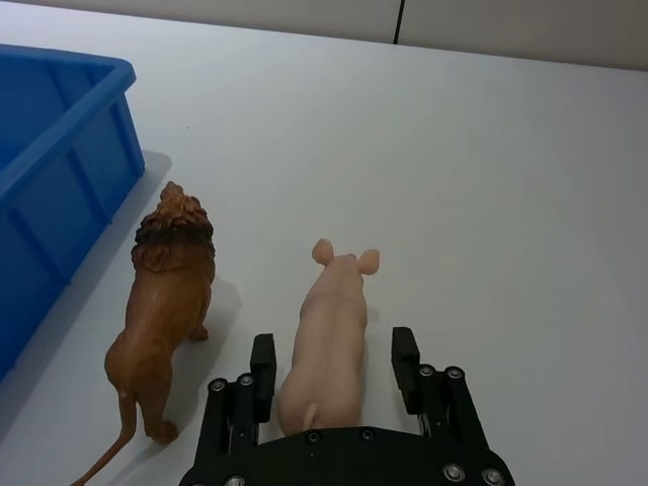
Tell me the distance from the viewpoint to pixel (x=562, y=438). ~17.5 centimetres
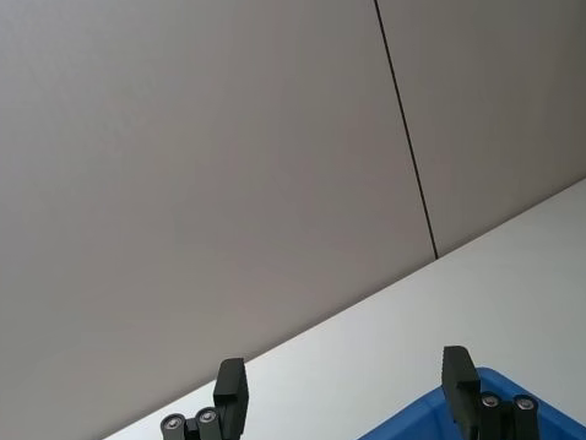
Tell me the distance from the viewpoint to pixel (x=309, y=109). ~54.0 centimetres
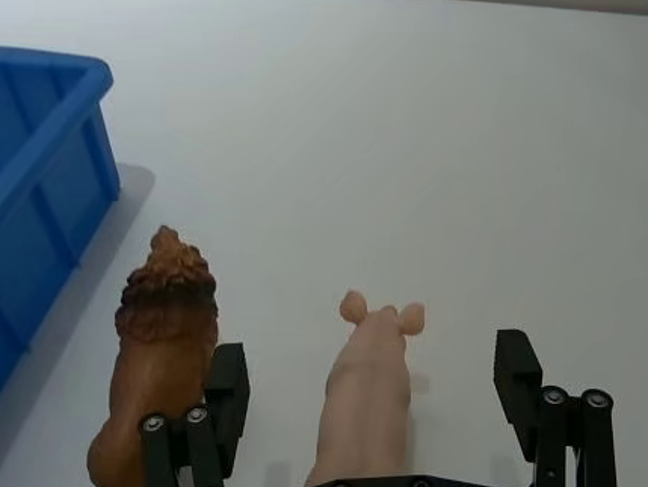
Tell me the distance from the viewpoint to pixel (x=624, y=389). ~24.4 centimetres
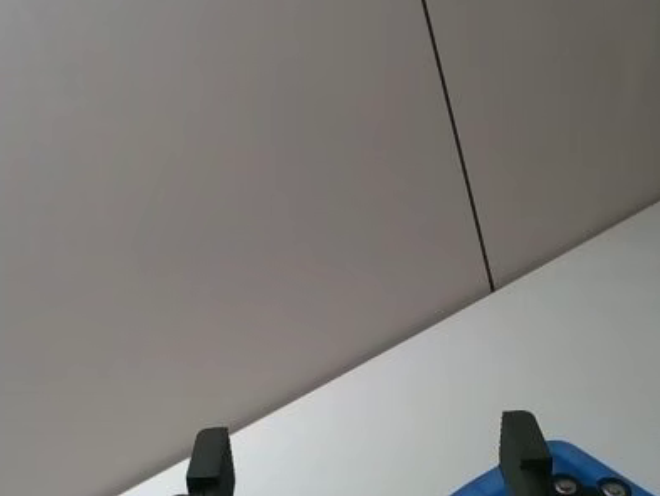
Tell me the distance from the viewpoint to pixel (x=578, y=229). ~70.5 centimetres
